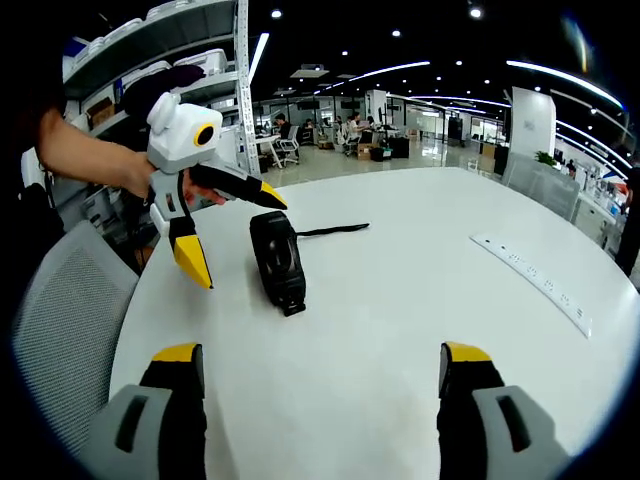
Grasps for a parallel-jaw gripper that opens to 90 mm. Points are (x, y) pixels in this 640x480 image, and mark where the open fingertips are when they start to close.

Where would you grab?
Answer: [[245, 260], [308, 246]]

